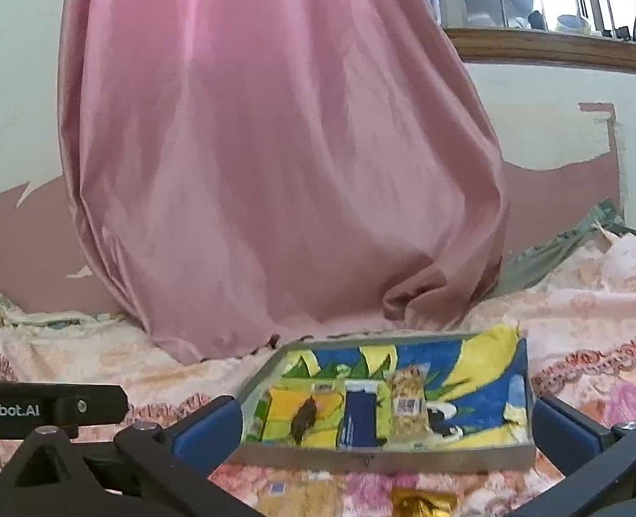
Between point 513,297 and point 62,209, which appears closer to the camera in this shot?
point 513,297

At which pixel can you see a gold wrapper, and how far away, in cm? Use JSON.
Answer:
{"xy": [423, 504], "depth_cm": 34.9}

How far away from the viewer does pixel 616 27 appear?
875 millimetres

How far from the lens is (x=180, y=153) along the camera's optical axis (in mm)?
884

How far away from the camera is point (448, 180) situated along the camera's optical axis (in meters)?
0.748

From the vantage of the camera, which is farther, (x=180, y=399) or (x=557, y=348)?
(x=180, y=399)

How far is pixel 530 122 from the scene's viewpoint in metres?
0.872

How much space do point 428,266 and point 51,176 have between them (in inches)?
36.55

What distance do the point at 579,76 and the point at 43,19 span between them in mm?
1366

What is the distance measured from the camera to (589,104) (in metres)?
0.850

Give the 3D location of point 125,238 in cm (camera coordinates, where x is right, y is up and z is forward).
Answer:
(-39.2, 4.4, 85.7)

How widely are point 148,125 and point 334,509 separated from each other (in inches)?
31.24

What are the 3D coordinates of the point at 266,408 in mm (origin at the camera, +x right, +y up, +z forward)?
(-72, -196, 573)

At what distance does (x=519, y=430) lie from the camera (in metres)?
0.407

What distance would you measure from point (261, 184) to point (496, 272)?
0.475 meters

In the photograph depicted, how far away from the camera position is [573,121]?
861 mm

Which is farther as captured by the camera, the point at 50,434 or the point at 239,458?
the point at 239,458

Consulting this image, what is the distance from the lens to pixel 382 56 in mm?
761
